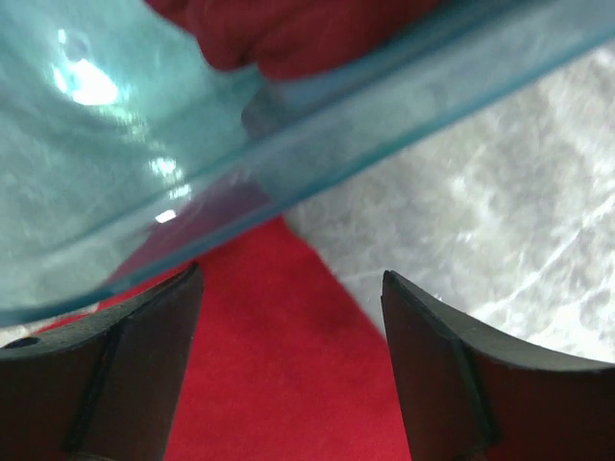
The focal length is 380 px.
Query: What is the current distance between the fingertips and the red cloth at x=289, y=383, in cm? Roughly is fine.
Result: approximately 8 cm
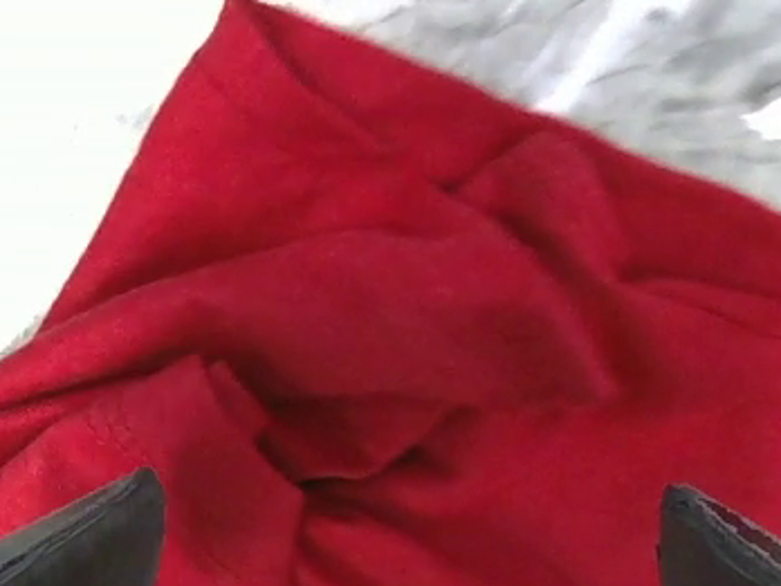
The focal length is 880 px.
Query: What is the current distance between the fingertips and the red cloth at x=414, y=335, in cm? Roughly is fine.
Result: approximately 5 cm
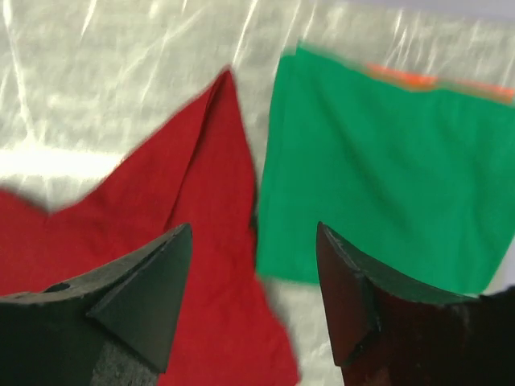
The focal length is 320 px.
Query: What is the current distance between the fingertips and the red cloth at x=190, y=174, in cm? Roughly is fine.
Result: approximately 19 cm
